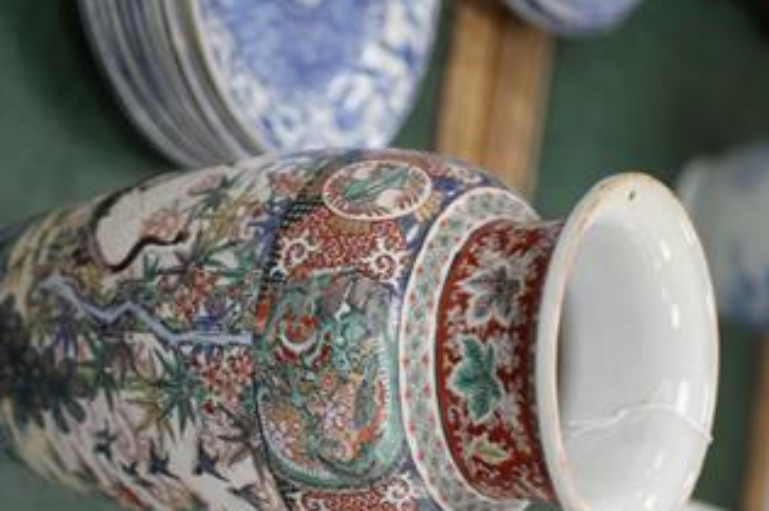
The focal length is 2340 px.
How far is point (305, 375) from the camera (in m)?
0.973
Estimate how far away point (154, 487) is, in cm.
104.6
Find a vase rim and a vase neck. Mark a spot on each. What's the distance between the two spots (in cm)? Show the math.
Vase rim: pixel (682, 363), depth ≈ 103.0 cm
Vase neck: pixel (495, 356), depth ≈ 96.2 cm
Gap across the image ≈ 8.8 cm
Depth gap = 103.0 - 96.2 = 6.8 cm
Total distance = √(gap across the image² + depth gap²) = √(8.8² + 6.8²) = 11.1 cm
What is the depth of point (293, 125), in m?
1.281
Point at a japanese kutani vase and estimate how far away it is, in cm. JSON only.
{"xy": [334, 356], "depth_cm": 96.6}
